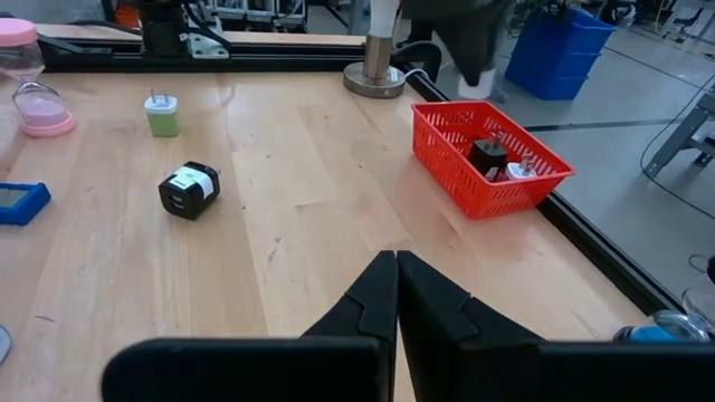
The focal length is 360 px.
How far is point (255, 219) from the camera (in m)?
0.319
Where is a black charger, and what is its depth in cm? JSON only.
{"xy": [190, 189], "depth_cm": 29.1}
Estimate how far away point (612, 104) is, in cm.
303.3
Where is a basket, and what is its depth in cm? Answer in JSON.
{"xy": [453, 123], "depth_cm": 44.4}
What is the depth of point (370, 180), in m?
0.387
